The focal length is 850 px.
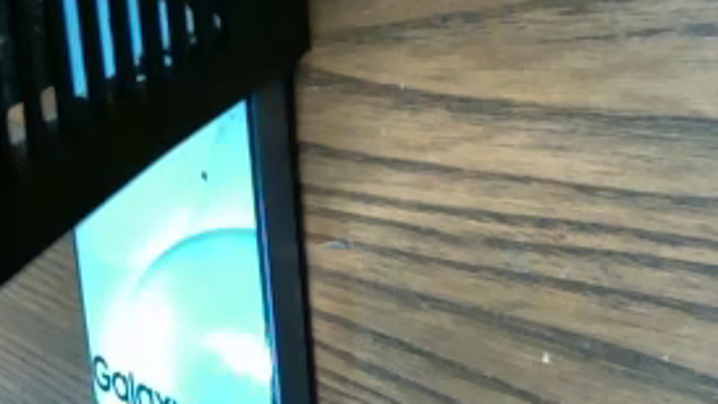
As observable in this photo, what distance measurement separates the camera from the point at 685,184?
0.330ft

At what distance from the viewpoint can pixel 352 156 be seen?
5.48 inches

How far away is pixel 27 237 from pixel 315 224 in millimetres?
57

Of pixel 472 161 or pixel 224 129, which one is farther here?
pixel 224 129

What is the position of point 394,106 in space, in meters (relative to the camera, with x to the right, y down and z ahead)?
(0.005, -0.015, 0.131)

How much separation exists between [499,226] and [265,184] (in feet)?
0.147

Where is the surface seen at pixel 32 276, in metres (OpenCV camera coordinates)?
(-0.093, 0.021, 0.242)

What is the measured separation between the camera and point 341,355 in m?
0.150

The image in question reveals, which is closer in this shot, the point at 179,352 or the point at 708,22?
the point at 708,22

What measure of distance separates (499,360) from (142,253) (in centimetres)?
8.4

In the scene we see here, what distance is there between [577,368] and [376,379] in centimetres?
4.0

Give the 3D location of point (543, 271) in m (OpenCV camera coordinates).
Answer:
(0.025, 0.009, 0.117)

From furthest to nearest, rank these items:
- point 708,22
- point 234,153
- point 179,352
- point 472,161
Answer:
point 179,352
point 234,153
point 472,161
point 708,22

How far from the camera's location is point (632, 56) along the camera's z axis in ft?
0.335

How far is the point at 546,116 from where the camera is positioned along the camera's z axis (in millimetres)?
112

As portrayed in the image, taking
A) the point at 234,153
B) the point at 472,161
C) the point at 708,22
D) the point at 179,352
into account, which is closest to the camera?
the point at 708,22

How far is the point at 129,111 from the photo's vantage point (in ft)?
0.371

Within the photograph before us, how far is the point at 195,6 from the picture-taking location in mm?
121

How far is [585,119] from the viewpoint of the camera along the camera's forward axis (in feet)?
0.355

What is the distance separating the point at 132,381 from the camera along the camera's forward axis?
0.630ft

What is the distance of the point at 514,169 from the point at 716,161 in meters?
0.028

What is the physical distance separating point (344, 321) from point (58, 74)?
0.216ft
